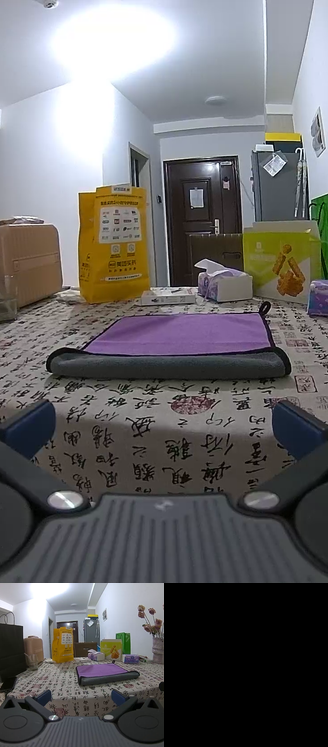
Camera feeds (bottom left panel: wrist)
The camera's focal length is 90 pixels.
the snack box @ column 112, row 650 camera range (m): 0.818
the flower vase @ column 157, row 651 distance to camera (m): 0.626
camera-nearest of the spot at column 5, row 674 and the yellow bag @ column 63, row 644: spot at column 5, row 674
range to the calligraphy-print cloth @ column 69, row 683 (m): 0.375
